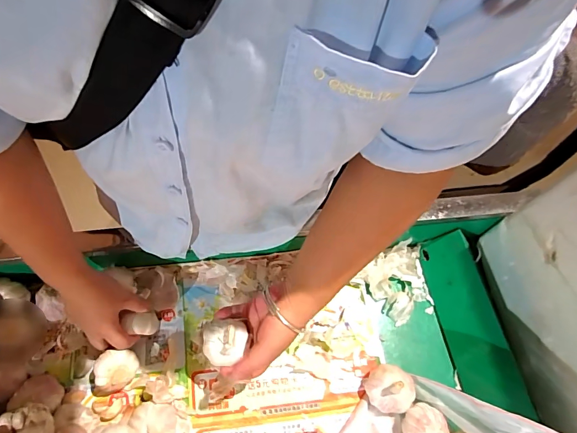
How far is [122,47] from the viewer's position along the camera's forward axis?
0.589ft

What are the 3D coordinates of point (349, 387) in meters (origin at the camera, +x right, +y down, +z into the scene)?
(0.077, 0.223, 0.472)

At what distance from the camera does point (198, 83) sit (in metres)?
0.19

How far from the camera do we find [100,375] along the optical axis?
39.9 cm

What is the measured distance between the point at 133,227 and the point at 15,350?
0.737 ft

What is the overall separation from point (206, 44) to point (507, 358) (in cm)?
47.8

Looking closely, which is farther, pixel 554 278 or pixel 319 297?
pixel 554 278

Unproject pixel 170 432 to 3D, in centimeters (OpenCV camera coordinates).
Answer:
(-14.0, 25.6, 40.2)

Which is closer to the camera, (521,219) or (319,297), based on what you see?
(319,297)

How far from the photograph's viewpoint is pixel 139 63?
18.8cm

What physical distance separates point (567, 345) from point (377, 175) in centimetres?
30.8

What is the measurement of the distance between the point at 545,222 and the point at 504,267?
0.09m

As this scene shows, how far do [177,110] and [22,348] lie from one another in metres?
0.41

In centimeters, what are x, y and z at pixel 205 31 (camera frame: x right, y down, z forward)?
(-4.1, -8.9, 17.6)

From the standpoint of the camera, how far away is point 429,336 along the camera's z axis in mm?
519

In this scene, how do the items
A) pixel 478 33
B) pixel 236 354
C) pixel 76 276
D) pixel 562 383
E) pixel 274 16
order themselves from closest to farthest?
1. pixel 274 16
2. pixel 478 33
3. pixel 76 276
4. pixel 236 354
5. pixel 562 383

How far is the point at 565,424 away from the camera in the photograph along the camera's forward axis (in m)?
0.43

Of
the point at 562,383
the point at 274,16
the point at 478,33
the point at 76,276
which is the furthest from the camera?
the point at 562,383

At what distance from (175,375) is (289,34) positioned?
0.42m

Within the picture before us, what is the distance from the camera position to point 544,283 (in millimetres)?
455

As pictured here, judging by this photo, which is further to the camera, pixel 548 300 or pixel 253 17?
pixel 548 300

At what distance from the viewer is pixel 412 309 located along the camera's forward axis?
0.53 metres

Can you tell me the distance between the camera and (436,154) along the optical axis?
278 millimetres
